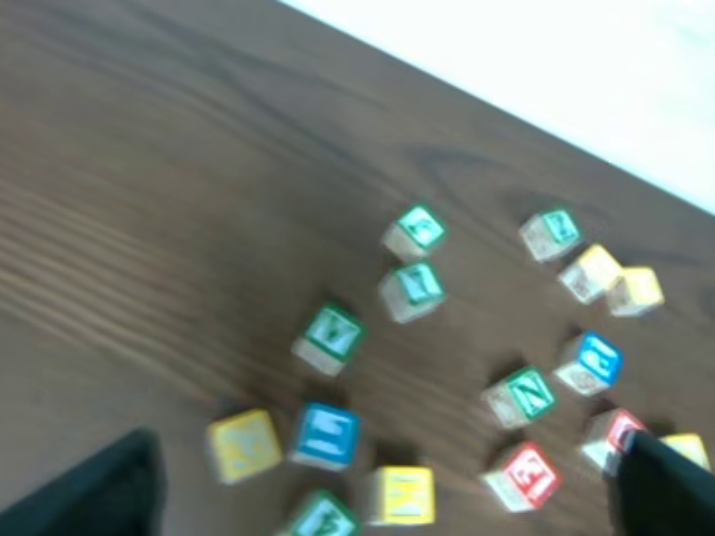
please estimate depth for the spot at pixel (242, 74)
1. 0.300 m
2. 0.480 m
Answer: 2. 0.480 m
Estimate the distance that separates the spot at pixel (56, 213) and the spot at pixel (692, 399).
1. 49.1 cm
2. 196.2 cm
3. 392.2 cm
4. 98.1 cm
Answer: 1. 49.1 cm
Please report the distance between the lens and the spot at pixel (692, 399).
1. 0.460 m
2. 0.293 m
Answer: 1. 0.460 m
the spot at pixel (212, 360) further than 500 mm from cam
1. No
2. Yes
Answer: 1. No
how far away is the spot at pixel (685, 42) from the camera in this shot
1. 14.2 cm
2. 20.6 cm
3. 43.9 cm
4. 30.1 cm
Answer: 3. 43.9 cm
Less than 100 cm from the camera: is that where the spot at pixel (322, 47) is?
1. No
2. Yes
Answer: 2. Yes
